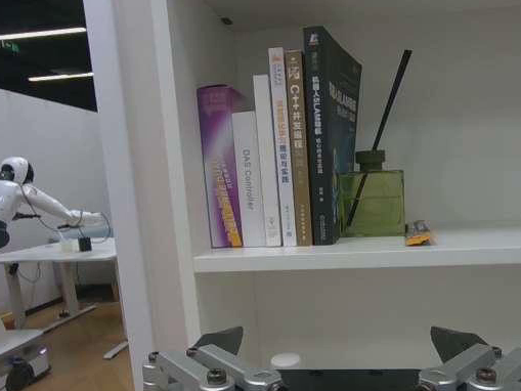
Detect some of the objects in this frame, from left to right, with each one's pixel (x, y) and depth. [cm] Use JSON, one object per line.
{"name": "purple book", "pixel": [217, 104], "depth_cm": 49.8}
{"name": "white book", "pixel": [244, 124], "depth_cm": 49.6}
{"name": "white book", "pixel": [272, 229], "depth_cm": 50.9}
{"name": "white book", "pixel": [276, 60], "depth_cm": 47.3}
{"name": "brown book", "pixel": [294, 58], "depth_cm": 47.1}
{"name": "black book", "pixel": [333, 76], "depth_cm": 50.3}
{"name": "green glass diffuser bottle", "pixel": [371, 199], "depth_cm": 54.6}
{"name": "black diffuser stick", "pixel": [406, 54], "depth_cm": 53.5}

